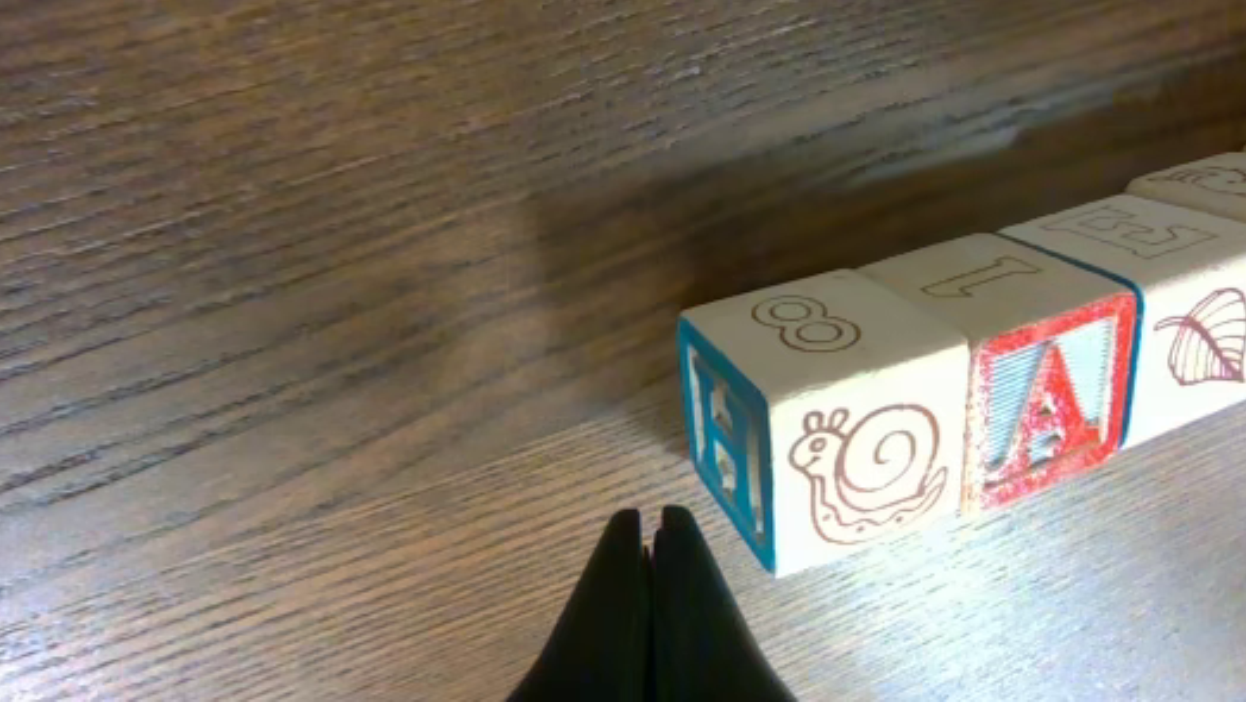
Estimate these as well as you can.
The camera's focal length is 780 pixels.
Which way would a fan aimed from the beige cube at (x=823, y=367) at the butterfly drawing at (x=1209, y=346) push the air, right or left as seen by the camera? right
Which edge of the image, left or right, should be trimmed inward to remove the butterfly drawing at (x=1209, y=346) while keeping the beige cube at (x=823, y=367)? right
